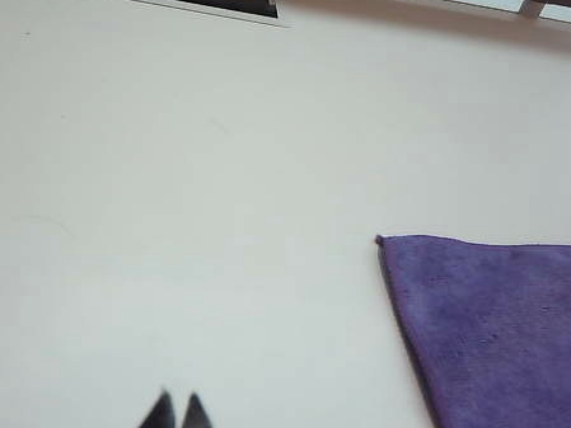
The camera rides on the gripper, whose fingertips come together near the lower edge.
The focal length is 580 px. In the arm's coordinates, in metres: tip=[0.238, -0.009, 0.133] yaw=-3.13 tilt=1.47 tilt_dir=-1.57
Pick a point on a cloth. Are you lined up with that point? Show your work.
Cloth: pixel (529, 349)
Going straight down, the gripper lands: below the picture
Error right in the picture ≈ 0.148 m
Error up in the picture ≈ 0.108 m
Picture right, in the arm's axes = (cos(yaw), sin(yaw)) = (cos(-3.13), sin(-3.13)) = (-1.000, -0.012)
Picture up, in the arm's axes = (-sin(yaw), cos(yaw)) = (0.012, -1.000)
Move = error right · picture right + error up · picture up = 0.148 · (-1.000, -0.012) + 0.108 · (0.012, -1.000) = (-0.147, -0.110) m
New position = tip + move = (0.238, -0.009) + (-0.147, -0.110) = (0.091, -0.119) m
Distance to move = √((-0.147)² + (-0.110)²) = 0.184 m
Lined up (within 0.02 m)? 0.184 ≥ 0.02, so no
